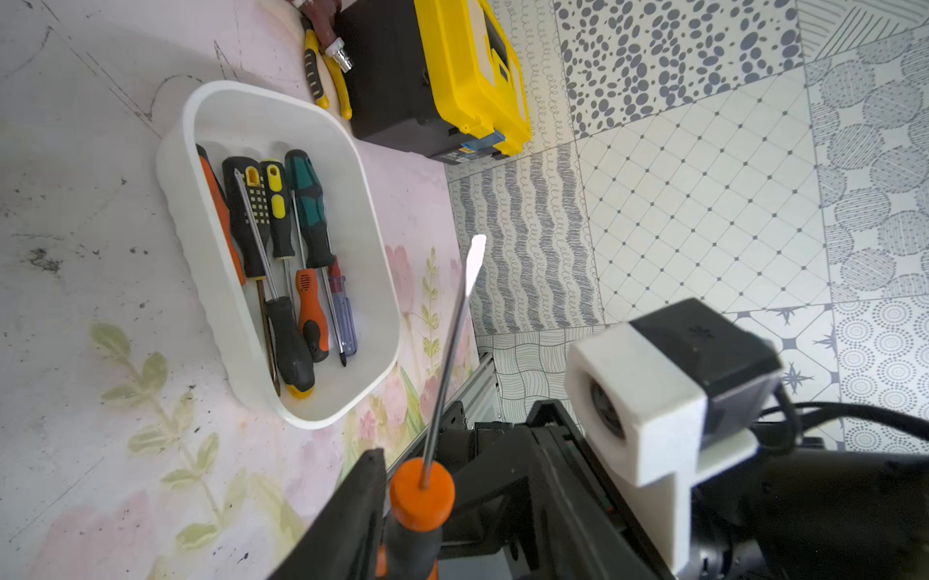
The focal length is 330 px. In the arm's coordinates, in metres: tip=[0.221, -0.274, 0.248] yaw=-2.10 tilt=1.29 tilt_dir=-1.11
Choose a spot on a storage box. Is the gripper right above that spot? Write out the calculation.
Storage box: pixel (282, 116)
Going straight down, the gripper lands at: (108, 460)
Error right in the picture: about 0.003 m
Error up in the picture: about 0.247 m
Picture right, in the arm's axes = (cos(yaw), sin(yaw)) = (cos(-2.10), sin(-2.10)) = (-0.505, -0.863)
Picture up, in the arm's axes = (-sin(yaw), cos(yaw)) = (0.863, -0.505)
Move = error right * picture right + error up * picture up = 0.003 * (-0.505, -0.863) + 0.247 * (0.863, -0.505) = (0.212, -0.127) m
Goal = tip + move = (0.221, -0.274) + (0.212, -0.127) = (0.433, -0.401) m
Distance to move = sqrt(0.212^2 + (-0.127)^2) = 0.247 m
Lined up (within 0.02 m)? 0.247 >= 0.02, so no
